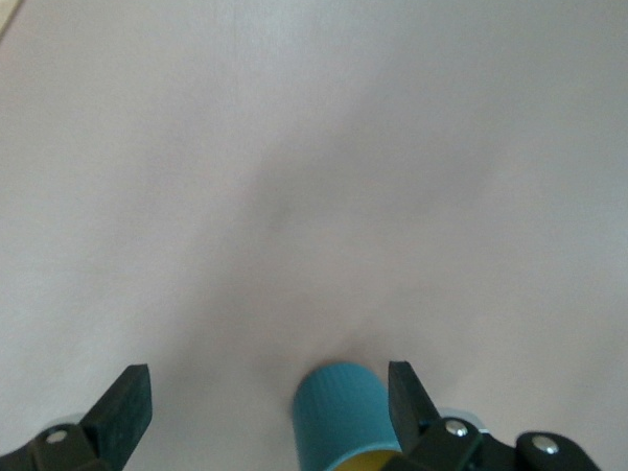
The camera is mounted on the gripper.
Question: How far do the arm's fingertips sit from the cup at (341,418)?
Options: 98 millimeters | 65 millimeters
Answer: 98 millimeters

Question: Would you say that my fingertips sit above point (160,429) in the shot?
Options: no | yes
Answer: yes

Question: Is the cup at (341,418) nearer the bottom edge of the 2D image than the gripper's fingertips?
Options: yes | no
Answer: yes

